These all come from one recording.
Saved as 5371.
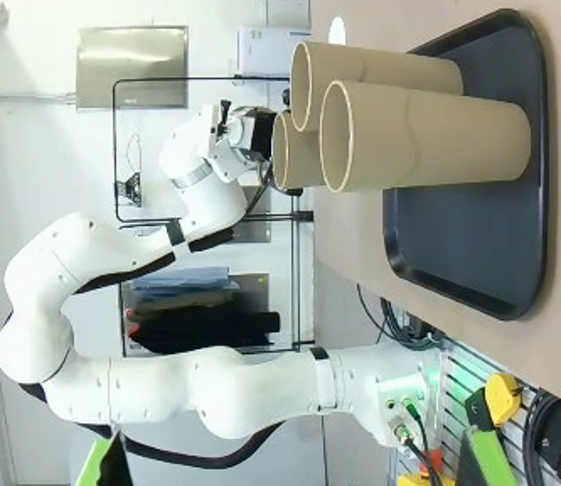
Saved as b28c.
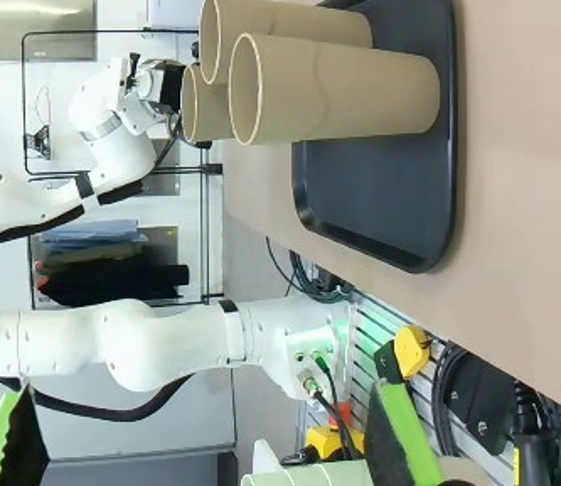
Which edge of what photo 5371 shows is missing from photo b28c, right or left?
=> left
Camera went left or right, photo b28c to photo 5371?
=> left
